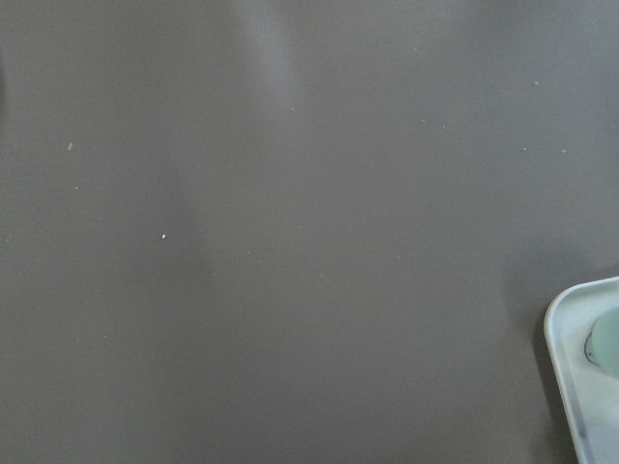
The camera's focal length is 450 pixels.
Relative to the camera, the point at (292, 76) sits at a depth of 0.381 m.
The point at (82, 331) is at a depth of 0.354 m.
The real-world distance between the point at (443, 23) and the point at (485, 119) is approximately 0.092 m.
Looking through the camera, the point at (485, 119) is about 0.371 m away.
